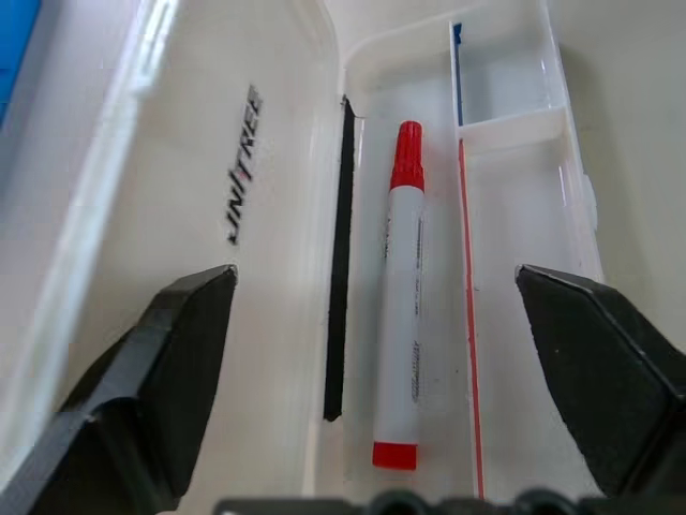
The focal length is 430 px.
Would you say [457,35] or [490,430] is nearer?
[490,430]

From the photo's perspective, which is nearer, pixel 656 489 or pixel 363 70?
pixel 656 489

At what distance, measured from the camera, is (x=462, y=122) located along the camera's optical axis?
167mm

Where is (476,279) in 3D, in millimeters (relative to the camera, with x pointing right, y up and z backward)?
(47, -7, -146)

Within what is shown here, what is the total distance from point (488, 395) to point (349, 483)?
5.4cm

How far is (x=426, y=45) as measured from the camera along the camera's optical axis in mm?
197

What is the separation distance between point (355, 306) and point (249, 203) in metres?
0.057

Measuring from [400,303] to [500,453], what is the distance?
0.057 meters

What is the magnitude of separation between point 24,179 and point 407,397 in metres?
0.346

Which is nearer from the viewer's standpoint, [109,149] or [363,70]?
[109,149]

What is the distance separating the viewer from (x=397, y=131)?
18.3cm

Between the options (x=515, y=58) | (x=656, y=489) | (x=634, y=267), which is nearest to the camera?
(x=656, y=489)

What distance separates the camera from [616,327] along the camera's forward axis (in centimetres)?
6.9

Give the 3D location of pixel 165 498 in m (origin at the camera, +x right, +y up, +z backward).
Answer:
(-0.028, -0.038, -0.068)

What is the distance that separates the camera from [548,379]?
0.293 feet

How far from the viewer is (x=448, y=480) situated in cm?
12.8

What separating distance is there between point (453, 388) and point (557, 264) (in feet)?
0.172

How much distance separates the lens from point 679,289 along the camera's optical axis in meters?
0.122

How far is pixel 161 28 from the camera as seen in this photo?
91 mm

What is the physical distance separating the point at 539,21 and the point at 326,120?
0.324 ft

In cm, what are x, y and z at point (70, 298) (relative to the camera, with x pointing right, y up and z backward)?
(-4.8, -0.7, -7.4)

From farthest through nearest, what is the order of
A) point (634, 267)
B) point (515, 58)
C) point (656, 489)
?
point (515, 58)
point (634, 267)
point (656, 489)

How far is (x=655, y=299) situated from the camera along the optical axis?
12.3 centimetres
